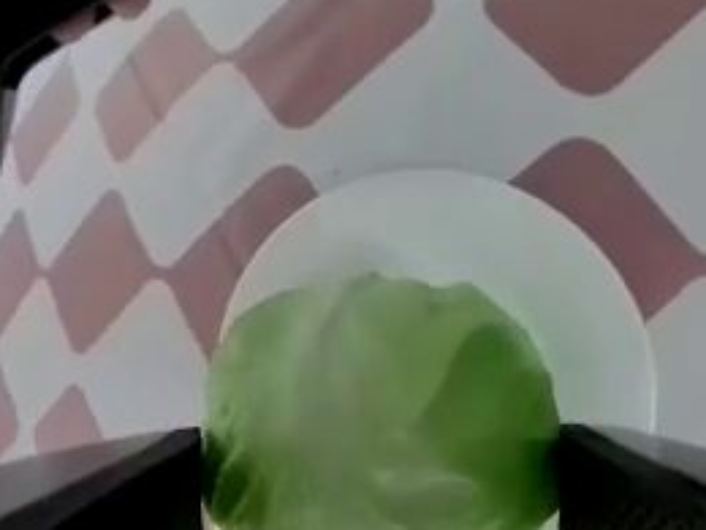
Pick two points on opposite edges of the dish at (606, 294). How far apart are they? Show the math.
True size ≈ 13.8 cm
Edges: (274, 232), (641, 330)
Size in the image = √((641 - 274)² + (330 - 232)²) = 380 px
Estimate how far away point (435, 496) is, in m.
0.076
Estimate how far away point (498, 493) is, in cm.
8.0
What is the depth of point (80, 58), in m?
0.234
